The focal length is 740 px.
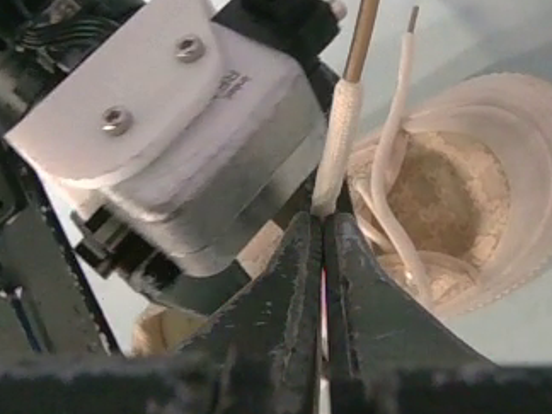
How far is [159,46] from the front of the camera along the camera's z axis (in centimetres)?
14.6

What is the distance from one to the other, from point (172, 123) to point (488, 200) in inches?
8.23

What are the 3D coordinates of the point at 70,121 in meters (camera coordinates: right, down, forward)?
(-0.039, -0.017, 0.144)

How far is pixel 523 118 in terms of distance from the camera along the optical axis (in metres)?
0.298

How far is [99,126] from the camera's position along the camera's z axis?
141 millimetres

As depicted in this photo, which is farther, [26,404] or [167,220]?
[167,220]

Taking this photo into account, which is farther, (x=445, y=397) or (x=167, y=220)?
(x=167, y=220)

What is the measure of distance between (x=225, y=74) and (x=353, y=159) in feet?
0.668

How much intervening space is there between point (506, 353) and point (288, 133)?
10.29 inches

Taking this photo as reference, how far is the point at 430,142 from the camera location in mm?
321

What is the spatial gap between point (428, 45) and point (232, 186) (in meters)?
0.248

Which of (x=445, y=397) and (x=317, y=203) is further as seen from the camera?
(x=317, y=203)

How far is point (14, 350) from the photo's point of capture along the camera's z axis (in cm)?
53.6

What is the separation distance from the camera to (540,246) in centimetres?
31.1

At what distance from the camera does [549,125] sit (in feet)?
0.972

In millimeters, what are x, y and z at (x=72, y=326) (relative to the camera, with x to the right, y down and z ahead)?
(-135, 78, 509)

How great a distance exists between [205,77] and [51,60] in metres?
0.086

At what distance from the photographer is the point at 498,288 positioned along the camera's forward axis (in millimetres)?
326

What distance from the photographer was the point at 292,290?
0.101 m

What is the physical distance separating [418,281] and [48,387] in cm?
29.8

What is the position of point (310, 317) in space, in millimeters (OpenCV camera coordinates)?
(5, 14, 94)
